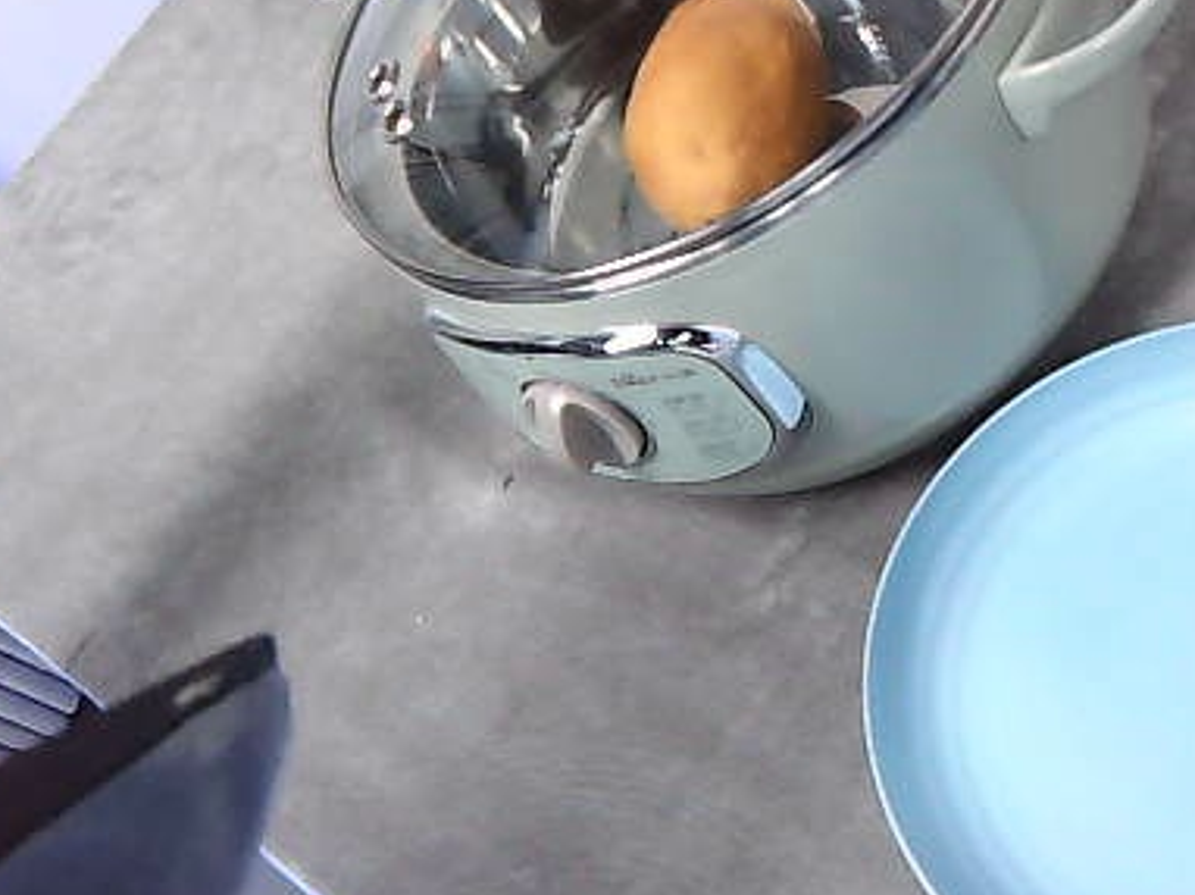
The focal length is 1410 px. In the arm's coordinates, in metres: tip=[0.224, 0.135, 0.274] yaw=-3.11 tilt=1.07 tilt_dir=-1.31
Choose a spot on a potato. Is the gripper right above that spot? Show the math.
Potato: at (727, 98)
Where the gripper would land: below the picture
Error right in the picture ≈ -0.080 m
Error up in the picture ≈ 0.277 m
Picture right, in the arm's axes = (cos(yaw), sin(yaw)) = (cos(-3.11), sin(-3.11)) = (-1.000, -0.032)
Picture up, in the arm's axes = (-sin(yaw), cos(yaw)) = (0.032, -1.000)
Move = error right × picture right + error up × picture up = -0.080 × (-1.000, -0.032) + 0.277 × (0.032, -1.000) = (0.089, -0.274) m
New position = tip + move = (0.224, 0.135) + (0.089, -0.274) = (0.313, -0.139) m
Distance to move = √(0.089² + (-0.274)²) = 0.288 m
Lined up (within 0.02 m)? 0.288 ≥ 0.02, so no
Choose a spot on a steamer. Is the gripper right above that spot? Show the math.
Steamer: at (793, 348)
Where the gripper would land: below the picture
Error right in the picture ≈ -0.064 m
Error up in the picture ≈ 0.186 m
Picture right, in the arm's axes = (cos(yaw), sin(yaw)) = (cos(-3.11), sin(-3.11)) = (-1.000, -0.032)
Picture up, in the arm's axes = (-sin(yaw), cos(yaw)) = (0.032, -1.000)
Move = error right × picture right + error up × picture up = -0.064 × (-1.000, -0.032) + 0.186 × (0.032, -1.000) = (0.070, -0.184) m
New position = tip + move = (0.224, 0.135) + (0.070, -0.184) = (0.294, -0.049) m
Distance to move = √(0.070² + (-0.184)²) = 0.197 m
Lined up (within 0.02 m)? 0.197 ≥ 0.02, so no
